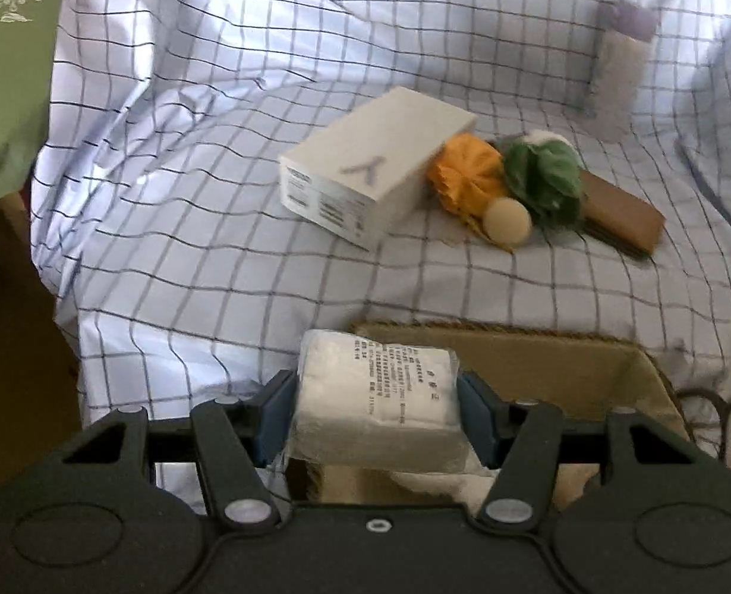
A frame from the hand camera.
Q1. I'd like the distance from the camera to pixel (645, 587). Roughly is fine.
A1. Looks like 4 centimeters.

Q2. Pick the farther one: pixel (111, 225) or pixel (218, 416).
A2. The farther one is pixel (111, 225).

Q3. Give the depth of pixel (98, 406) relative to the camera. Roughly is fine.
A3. 29 centimeters.

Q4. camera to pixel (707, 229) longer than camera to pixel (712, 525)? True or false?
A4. True.

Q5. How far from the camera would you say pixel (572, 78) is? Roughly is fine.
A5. The camera is 49 centimeters from pixel (572, 78).

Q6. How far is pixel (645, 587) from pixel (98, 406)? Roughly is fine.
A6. Roughly 35 centimeters in a straight line.

